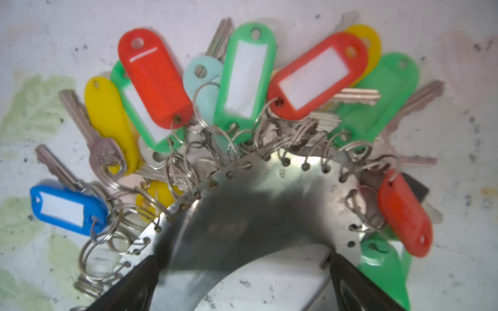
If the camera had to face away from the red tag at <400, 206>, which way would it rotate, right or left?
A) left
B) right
A
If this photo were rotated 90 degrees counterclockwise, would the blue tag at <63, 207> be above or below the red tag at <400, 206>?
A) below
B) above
A
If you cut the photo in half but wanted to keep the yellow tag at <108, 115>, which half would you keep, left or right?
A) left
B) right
A
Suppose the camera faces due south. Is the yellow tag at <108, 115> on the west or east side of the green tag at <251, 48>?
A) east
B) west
A
